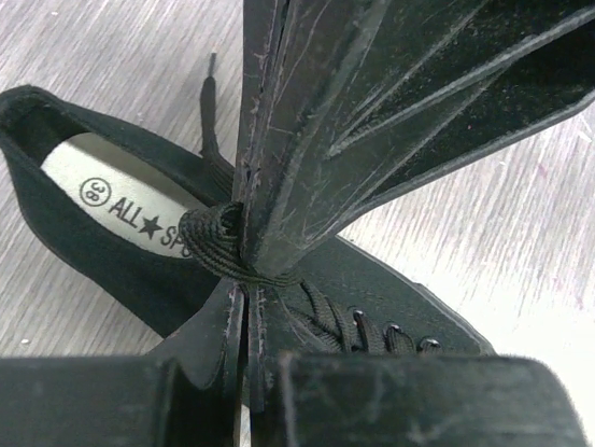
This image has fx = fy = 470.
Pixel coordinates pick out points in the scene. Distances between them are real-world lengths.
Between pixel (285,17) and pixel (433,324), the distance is 15.4 centimeters.
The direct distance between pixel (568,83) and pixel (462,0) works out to 3.1 centimeters.
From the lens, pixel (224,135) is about 23.2 centimeters away.
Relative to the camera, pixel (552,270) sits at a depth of 25.4 centimeters.
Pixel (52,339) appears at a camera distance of 19.6 centimeters.
